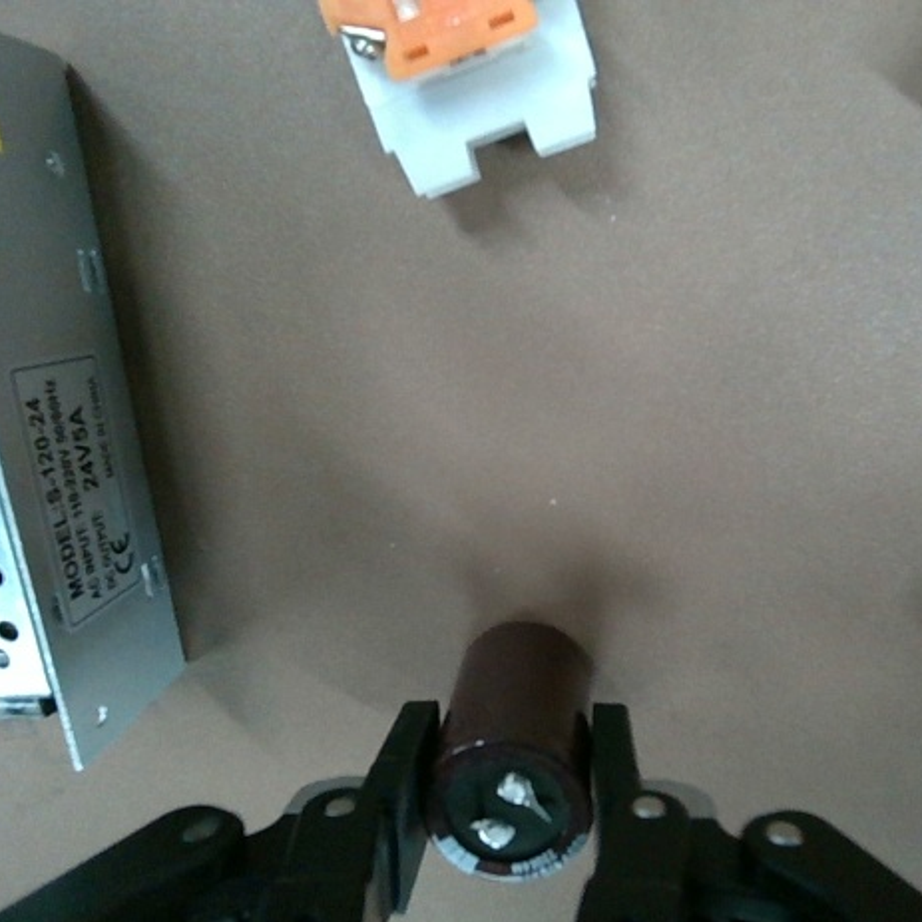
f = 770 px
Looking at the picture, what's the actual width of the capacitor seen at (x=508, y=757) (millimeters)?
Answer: 26mm
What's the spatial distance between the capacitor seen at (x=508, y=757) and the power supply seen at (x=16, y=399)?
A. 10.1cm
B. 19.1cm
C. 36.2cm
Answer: A.
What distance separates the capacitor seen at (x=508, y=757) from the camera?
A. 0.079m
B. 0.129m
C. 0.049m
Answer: B.
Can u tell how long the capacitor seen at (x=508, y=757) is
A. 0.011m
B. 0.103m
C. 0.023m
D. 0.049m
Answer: D.
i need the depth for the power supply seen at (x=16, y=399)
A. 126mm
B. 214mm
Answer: A.
